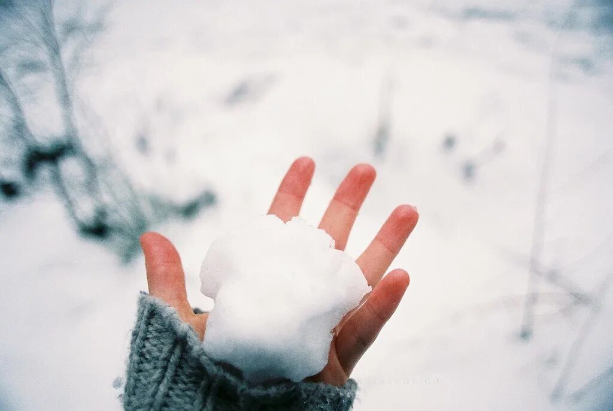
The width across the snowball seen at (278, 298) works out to 7.5 cm.
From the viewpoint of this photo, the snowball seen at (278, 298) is 19.5 cm away.
